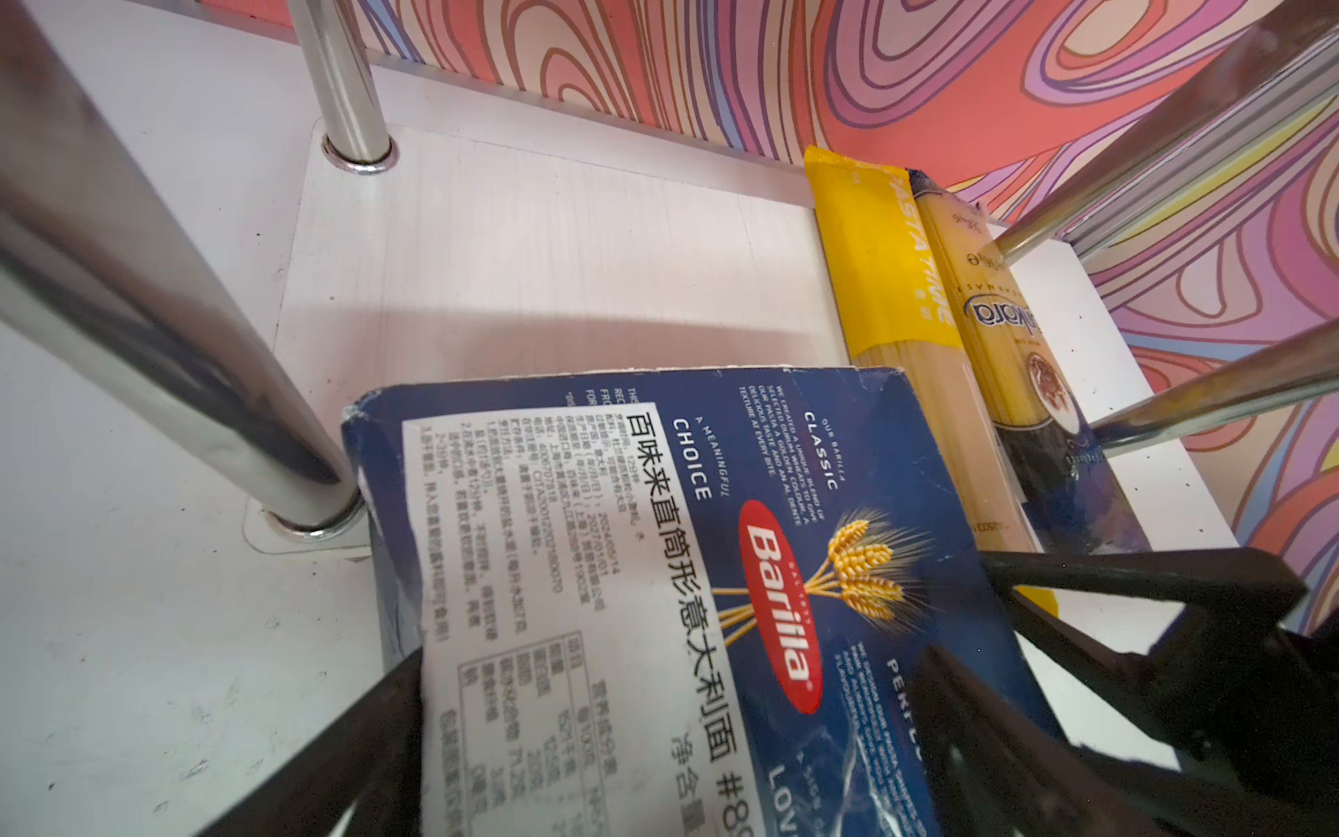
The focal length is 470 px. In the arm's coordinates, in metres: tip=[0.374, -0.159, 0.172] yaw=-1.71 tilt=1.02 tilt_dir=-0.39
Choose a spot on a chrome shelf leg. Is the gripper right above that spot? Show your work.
Chrome shelf leg: pixel (145, 304)
Where the gripper would land: (657, 681)
Error right in the image ≈ -0.093 m
Error up in the image ≈ 0.047 m
Image right, in the arm's axes = (cos(yaw), sin(yaw)) = (cos(-1.71), sin(-1.71)) = (-0.139, -0.990)
Image up, in the arm's axes = (-sin(yaw), cos(yaw)) = (0.990, -0.139)
Move = error right * image right + error up * image up = -0.093 * (-0.139, -0.990) + 0.047 * (0.990, -0.139) = (0.059, 0.086) m
Target = tip + move = (0.374, -0.159) + (0.059, 0.086) = (0.433, -0.073) m
Distance to move = sqrt(0.059^2 + 0.086^2) = 0.104 m
Lined up (within 0.02 m)? 0.104 >= 0.02, so no
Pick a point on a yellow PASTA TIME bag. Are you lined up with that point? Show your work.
Yellow PASTA TIME bag: pixel (891, 276)
Where the gripper would land: (657, 681)
Error right in the image ≈ 0.170 m
Error up in the image ≈ 0.209 m
Image right, in the arm's axes = (cos(yaw), sin(yaw)) = (cos(-1.71), sin(-1.71)) = (-0.139, -0.990)
Image up, in the arm's axes = (-sin(yaw), cos(yaw)) = (0.990, -0.139)
Move = error right * image right + error up * image up = 0.170 * (-0.139, -0.990) + 0.209 * (0.990, -0.139) = (0.183, -0.197) m
Target = tip + move = (0.374, -0.159) + (0.183, -0.197) = (0.557, -0.356) m
Distance to move = sqrt(0.183^2 + (-0.197)^2) = 0.269 m
Lined up (within 0.02 m)? 0.269 >= 0.02, so no
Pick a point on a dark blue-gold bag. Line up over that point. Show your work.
Dark blue-gold bag: pixel (1015, 326)
Where the gripper would land: (657, 681)
Error right in the image ≈ 0.280 m
Error up in the image ≈ 0.203 m
Image right, in the arm's axes = (cos(yaw), sin(yaw)) = (cos(-1.71), sin(-1.71)) = (-0.139, -0.990)
Image up, in the arm's axes = (-sin(yaw), cos(yaw)) = (0.990, -0.139)
Move = error right * image right + error up * image up = 0.280 * (-0.139, -0.990) + 0.203 * (0.990, -0.139) = (0.162, -0.305) m
Target = tip + move = (0.374, -0.159) + (0.162, -0.305) = (0.536, -0.464) m
Distance to move = sqrt(0.162^2 + (-0.305)^2) = 0.345 m
Already lined up (within 0.02 m)? 0.345 >= 0.02, so no
